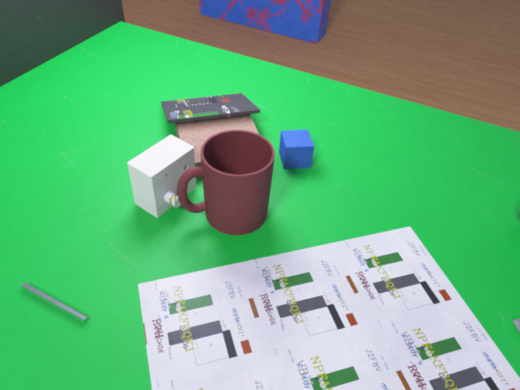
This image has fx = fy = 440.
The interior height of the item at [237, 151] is 82 millimeters.
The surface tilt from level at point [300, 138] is 0°.
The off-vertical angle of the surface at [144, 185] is 0°.
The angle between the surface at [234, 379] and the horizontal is 0°.
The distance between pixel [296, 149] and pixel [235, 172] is 84 millimeters.
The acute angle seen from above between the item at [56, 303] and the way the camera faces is 66°.
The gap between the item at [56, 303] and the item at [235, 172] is 136 millimeters.
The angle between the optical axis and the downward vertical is 46°.
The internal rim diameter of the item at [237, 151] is 68 millimeters.
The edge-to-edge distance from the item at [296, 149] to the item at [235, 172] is 59 millimeters.
